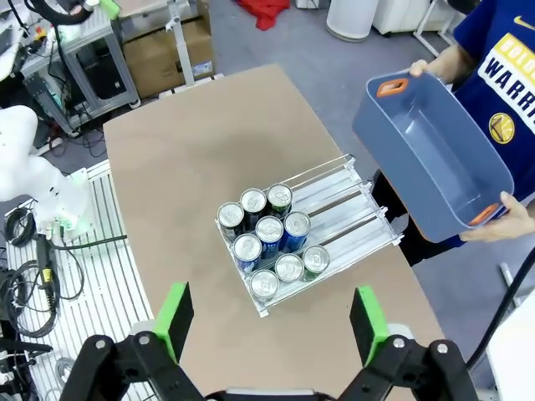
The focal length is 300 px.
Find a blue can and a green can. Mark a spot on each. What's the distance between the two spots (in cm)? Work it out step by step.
Blue can: pixel (296, 221), depth ≈ 55.8 cm
Green can: pixel (316, 259), depth ≈ 53.0 cm
Gap in the image plane ≈ 7.5 cm
Depth gap = 55.8 − 53.0 = 2.8 cm
Straight-line distance = √(gap in the image plane² + depth gap²) = √(7.5² + 2.8²) = 8.0 cm
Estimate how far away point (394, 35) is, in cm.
232.0
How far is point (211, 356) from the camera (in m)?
0.586
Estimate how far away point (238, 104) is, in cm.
83.9
